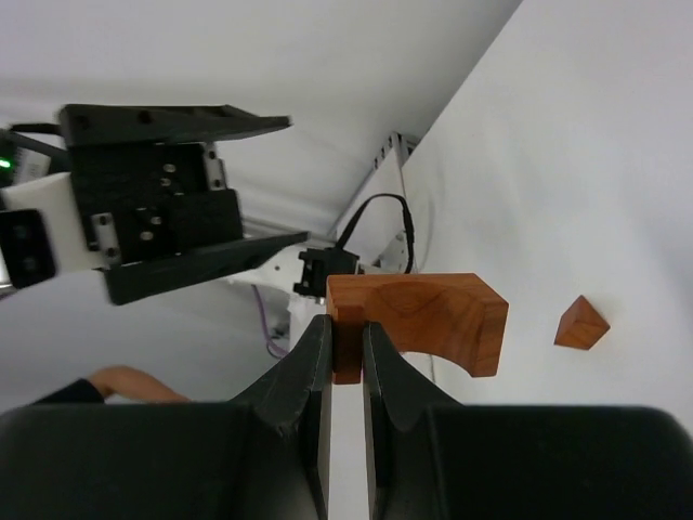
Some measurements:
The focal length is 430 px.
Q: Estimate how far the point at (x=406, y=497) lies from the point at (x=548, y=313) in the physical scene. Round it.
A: 40 cm.
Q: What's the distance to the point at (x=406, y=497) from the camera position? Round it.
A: 5 cm.
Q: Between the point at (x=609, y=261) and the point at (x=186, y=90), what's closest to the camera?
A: The point at (x=609, y=261).
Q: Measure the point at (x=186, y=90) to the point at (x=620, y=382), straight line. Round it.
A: 77 cm.
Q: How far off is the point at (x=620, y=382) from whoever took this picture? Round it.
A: 33 cm.
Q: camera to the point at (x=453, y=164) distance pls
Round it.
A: 62 cm.
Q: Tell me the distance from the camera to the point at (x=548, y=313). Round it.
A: 41 cm.
